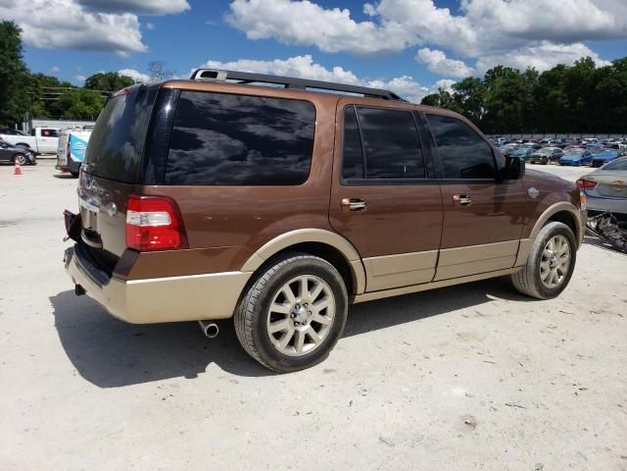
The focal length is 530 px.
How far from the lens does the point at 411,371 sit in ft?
12.3

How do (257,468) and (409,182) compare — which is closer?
(257,468)

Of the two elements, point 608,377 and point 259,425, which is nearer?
point 259,425

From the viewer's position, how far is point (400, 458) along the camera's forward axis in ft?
9.11

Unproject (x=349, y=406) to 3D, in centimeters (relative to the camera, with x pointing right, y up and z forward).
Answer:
(22, -106, 326)

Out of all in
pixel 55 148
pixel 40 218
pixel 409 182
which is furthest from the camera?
pixel 55 148

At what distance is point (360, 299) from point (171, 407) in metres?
1.57

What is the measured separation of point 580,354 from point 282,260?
247 centimetres

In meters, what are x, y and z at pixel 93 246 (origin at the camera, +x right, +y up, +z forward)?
(-1.56, -0.08, 3.74)

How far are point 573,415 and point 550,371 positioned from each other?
602 mm

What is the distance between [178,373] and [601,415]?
2728mm

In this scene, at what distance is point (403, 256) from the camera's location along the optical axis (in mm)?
4109

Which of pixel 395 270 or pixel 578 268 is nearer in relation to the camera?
pixel 395 270

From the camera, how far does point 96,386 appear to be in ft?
11.3

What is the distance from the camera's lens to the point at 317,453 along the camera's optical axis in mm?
2801

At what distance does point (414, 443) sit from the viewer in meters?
2.92

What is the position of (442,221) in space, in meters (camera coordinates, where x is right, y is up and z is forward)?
(1.05, 0.12, 4.29)

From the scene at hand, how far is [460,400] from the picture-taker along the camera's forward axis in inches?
133

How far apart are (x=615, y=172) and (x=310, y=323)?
7.43m

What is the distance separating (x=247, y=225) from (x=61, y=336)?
2007mm

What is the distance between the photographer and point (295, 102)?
3.64 meters

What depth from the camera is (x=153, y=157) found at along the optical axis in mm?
3086

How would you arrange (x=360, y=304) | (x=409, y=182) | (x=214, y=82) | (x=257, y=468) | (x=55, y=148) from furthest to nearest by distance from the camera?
(x=55, y=148), (x=360, y=304), (x=409, y=182), (x=214, y=82), (x=257, y=468)
